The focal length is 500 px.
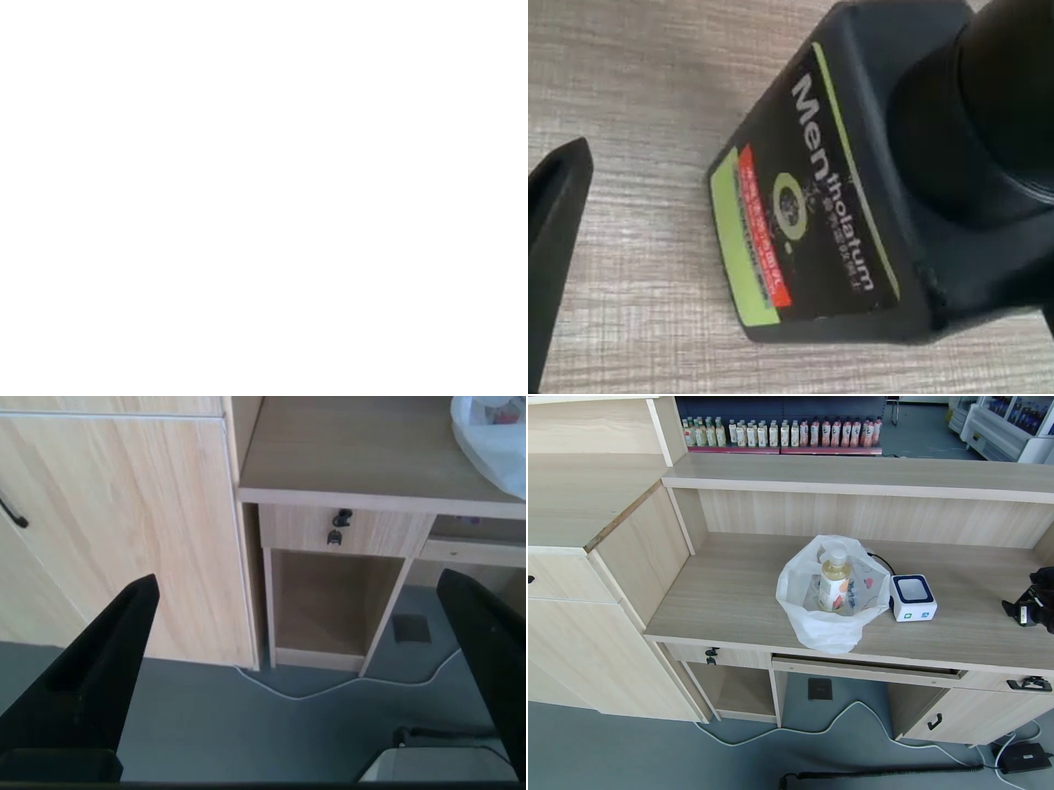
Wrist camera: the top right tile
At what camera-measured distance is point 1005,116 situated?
0.069 metres

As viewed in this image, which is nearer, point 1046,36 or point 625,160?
point 1046,36

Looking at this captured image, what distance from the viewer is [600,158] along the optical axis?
0.531 feet

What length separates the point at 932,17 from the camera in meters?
0.098

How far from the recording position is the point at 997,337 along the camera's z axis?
204 millimetres

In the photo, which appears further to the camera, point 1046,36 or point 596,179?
point 596,179

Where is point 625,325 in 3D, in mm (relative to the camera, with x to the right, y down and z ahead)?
(-51, 39, 149)

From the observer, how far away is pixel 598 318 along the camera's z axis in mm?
146

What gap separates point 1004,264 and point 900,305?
19mm

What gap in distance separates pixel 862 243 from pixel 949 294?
18mm

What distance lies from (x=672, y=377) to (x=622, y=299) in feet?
0.094

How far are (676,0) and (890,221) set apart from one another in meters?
0.151

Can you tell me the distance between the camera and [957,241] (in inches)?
3.37

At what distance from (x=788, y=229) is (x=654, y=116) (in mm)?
84

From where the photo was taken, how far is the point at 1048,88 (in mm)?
63

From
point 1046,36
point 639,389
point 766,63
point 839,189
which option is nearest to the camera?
point 1046,36

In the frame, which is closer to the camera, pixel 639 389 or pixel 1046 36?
pixel 1046 36

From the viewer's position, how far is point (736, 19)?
0.203 meters

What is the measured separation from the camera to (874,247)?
9.1 cm

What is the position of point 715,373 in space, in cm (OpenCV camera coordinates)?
(-2.4, 5.5, 15.6)

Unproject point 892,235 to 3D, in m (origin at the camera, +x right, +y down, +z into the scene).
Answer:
(0.017, 0.006, 0.086)

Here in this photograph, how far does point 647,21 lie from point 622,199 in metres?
0.074

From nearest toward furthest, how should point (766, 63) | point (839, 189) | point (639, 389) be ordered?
point (839, 189), point (639, 389), point (766, 63)
